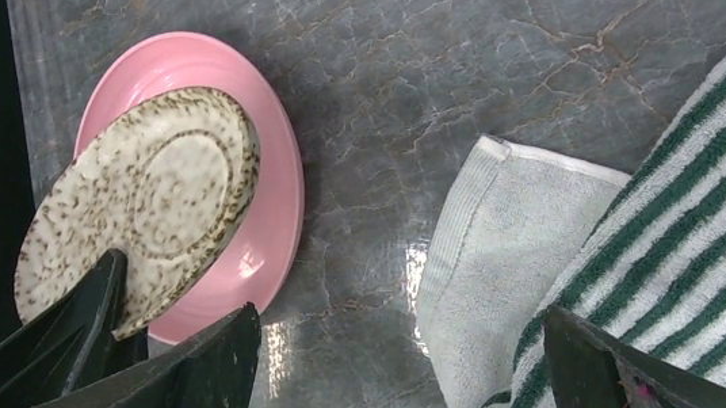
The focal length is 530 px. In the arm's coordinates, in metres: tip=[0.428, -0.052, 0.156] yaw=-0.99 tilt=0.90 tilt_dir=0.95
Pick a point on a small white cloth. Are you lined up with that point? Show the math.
Small white cloth: pixel (501, 247)
Where the gripper would land if lowered vertically: (509, 277)
Gap right in the image ≈ -0.005 m
Gap up in the image ≈ 0.015 m
Image right, in the arm's axes = (cos(yaw), sin(yaw)) = (cos(-0.99), sin(-0.99)) = (0.549, -0.836)
Image up, in the arm's axes = (-sin(yaw), cos(yaw)) = (0.836, 0.549)
Move = gap right × image right + gap up × image up = -0.005 × (0.549, -0.836) + 0.015 × (0.836, 0.549) = (0.010, 0.012) m
Target = tip + move = (0.428, -0.052) + (0.010, 0.012) = (0.438, -0.040) m
Distance to move = √(0.010² + 0.012²) = 0.016 m
Lined up (within 0.02 m)? 0.016 < 0.02, so yes
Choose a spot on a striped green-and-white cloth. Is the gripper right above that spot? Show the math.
Striped green-and-white cloth: pixel (710, 266)
Where the gripper would land if lowered vertically: (509, 277)
Gap right in the image ≈ 0.088 m
Gap up in the image ≈ 0.009 m
Image right, in the arm's axes = (cos(yaw), sin(yaw)) = (cos(-0.99), sin(-0.99)) = (0.549, -0.836)
Image up, in the arm's axes = (-sin(yaw), cos(yaw)) = (0.836, 0.549)
Move = gap right × image right + gap up × image up = 0.088 × (0.549, -0.836) + 0.009 × (0.836, 0.549) = (0.056, -0.069) m
Target = tip + move = (0.428, -0.052) + (0.056, -0.069) = (0.484, -0.121) m
Distance to move = √(0.056² + (-0.069)²) = 0.089 m
Lined up (within 0.02 m)? 0.089 ≥ 0.02, so no
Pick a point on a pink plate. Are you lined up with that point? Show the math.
Pink plate: pixel (174, 60)
Where the gripper would land if lowered vertically: (509, 277)
Gap right in the image ≈ -0.218 m
Gap up in the image ≈ 0.135 m
Image right, in the arm's axes = (cos(yaw), sin(yaw)) = (cos(-0.99), sin(-0.99)) = (0.549, -0.836)
Image up, in the arm's axes = (-sin(yaw), cos(yaw)) = (0.836, 0.549)
Move = gap right × image right + gap up × image up = -0.218 × (0.549, -0.836) + 0.135 × (0.836, 0.549) = (-0.007, 0.256) m
Target = tip + move = (0.428, -0.052) + (-0.007, 0.256) = (0.421, 0.204) m
Distance to move = √((-0.007)² + 0.256²) = 0.256 m
Lined up (within 0.02 m)? 0.256 ≥ 0.02, so no
